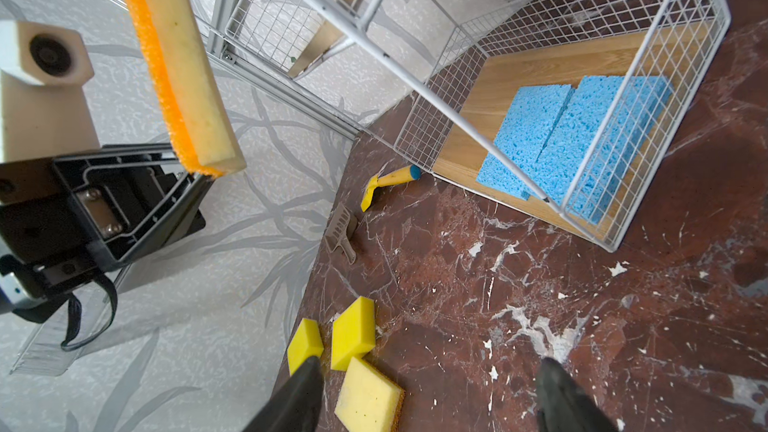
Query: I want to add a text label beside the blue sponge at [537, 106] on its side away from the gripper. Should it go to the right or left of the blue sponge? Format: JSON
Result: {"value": "right"}
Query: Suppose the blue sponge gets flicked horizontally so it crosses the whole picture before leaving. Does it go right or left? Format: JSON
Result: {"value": "left"}
